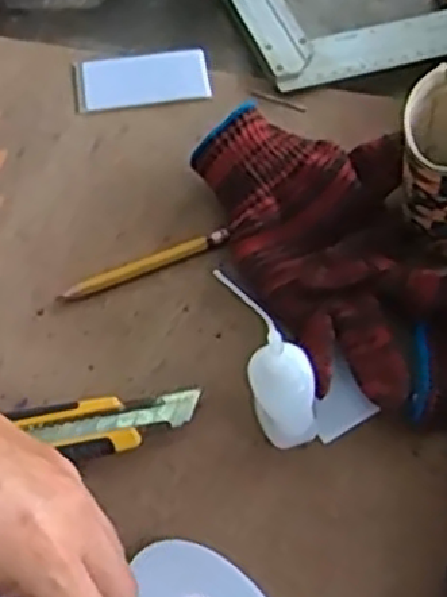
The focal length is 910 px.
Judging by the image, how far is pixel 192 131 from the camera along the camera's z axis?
551 mm

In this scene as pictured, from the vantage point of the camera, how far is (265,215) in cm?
50.3

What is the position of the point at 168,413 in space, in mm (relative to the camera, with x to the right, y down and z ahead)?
(-28, 58, 460)

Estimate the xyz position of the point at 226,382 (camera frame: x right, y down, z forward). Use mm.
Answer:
(2, 44, 478)

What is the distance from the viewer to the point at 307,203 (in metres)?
0.502

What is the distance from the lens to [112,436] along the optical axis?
44.9cm

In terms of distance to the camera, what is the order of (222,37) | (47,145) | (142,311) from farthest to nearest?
(222,37)
(47,145)
(142,311)

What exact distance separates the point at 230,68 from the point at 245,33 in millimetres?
26

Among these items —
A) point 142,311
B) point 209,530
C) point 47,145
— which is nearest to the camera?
point 209,530

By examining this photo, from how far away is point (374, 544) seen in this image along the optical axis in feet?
1.458

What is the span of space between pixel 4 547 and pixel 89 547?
0.123 feet

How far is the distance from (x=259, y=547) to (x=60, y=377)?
13.5cm

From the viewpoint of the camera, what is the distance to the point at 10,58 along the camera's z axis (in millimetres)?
573

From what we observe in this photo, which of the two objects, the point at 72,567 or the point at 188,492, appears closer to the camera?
the point at 72,567

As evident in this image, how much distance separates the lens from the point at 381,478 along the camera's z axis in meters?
0.457

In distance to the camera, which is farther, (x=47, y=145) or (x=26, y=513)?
(x=47, y=145)

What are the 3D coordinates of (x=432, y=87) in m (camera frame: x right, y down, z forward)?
(0.108, -0.109, 0.461)

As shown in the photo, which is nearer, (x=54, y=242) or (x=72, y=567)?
(x=72, y=567)

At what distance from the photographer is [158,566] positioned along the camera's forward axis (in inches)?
17.02

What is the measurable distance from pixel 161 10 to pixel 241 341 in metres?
0.267

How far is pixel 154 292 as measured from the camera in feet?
1.646

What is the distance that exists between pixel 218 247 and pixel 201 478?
130mm

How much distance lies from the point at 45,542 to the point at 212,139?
26.1 cm
